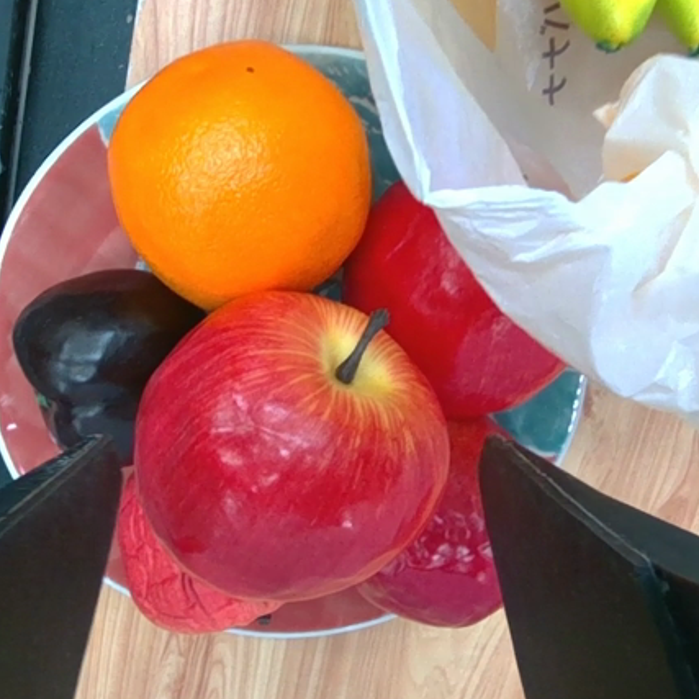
Query: Does the glossy red apple at (437, 583) sit sideways between the red fruit at (185, 608) and the image's left edge?
Result: no
Query: If the camera had to face the plate at (64, 239) squarely, which way would it rotate, right or left?
Result: left
Query: To nudge the glossy red apple at (437, 583) with the gripper, which way should the gripper head, right or left, from the camera's view?
Result: right
Query: Would the red fruit at (185, 608) be cut away before the middle if you cropped the photo bit by bit from its left side?
Result: yes
